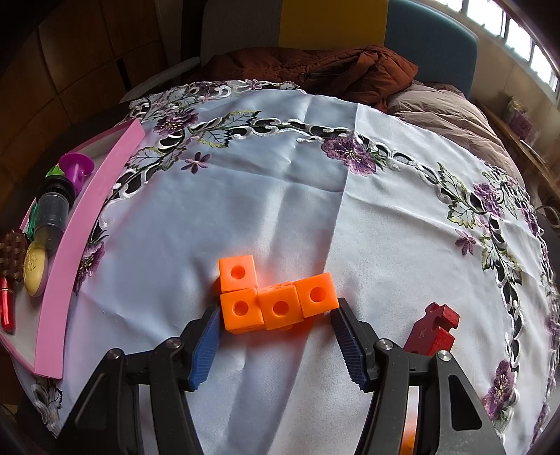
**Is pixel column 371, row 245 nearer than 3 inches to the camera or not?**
Nope

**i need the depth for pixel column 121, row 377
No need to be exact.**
2 inches

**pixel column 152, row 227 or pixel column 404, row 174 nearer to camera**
Pixel column 152, row 227

